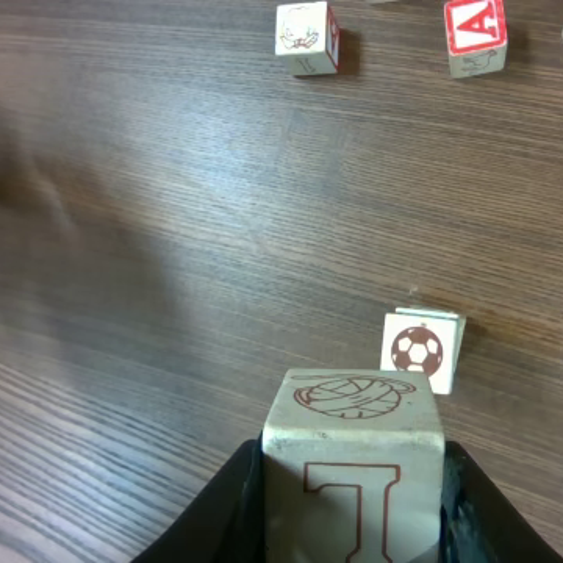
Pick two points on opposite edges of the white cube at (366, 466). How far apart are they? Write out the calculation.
Physical span ≈ 2.9 cm
Edges: (265, 466), (441, 466)
Apparent span = 441 − 265 = 176 px
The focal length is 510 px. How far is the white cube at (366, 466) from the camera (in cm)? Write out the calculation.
Depth = focal length × physical span ÷ apparent span = 510 × 2.9 ÷ 176 = 8.4 cm
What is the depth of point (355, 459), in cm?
8.4
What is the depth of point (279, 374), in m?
0.315
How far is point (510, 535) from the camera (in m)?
0.061
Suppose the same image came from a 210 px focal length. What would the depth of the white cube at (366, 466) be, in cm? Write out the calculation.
Depth = focal length × physical span ÷ apparent span = 210 × 2.9 ÷ 176 = 3.5 cm
